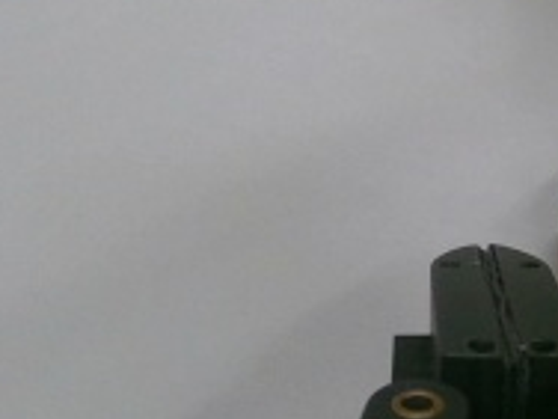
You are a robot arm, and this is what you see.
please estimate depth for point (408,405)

Maybe 0.065 metres.

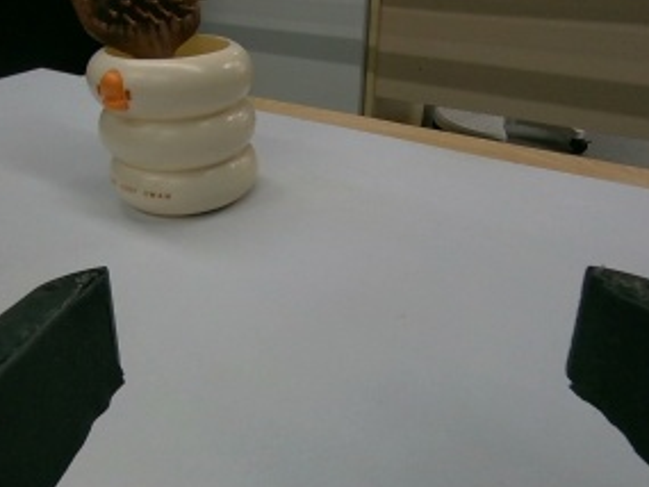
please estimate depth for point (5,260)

Maybe 0.279 metres.

